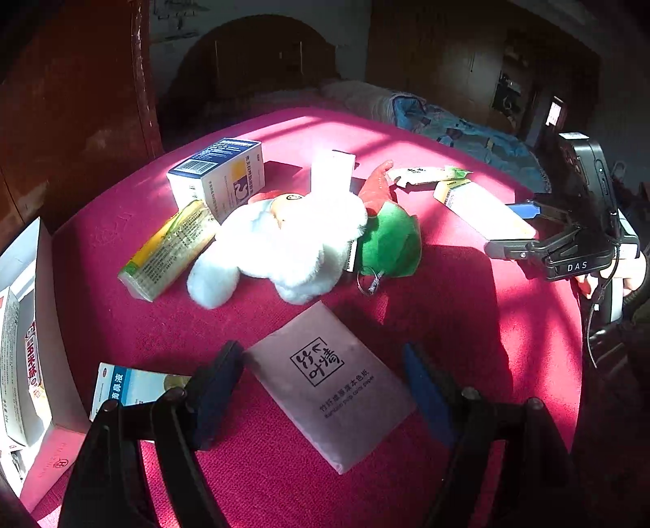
1. camera to the red tablecloth at pixel [467, 317] distance pls
No need to be exact. Tell me briefly.
The red tablecloth at pixel [467, 317] sits about 16cm away.
2. Distance, the small white box at pixel [331, 171] to the yellow-green box at pixel [171, 248]? No need to be exact. Tell me briefly.
Estimated: 13cm.
3. How far does the camera sit from the small white box at pixel [331, 171]? No need to be exact. Tell me briefly.
19cm or so.
4. From the red tablecloth at pixel [467, 317], how far is the light blue box at pixel [134, 386]? No need to be exact. Tell me briefly.
It comes to 21cm.
5. Between the pink tissue pack at pixel [331, 384] and the spot at pixel [187, 181], what's the distance? No need to be exact. Tell me briefly.
Just about 18cm.
6. what depth is the pink tissue pack at pixel [331, 384] at
No need to be exact. Tell me briefly.
Depth: 9cm.
7. Which is closer to where the photo was taken from, the light blue box at pixel [134, 386] or the yellow-green box at pixel [171, 248]? Tell me briefly.
the light blue box
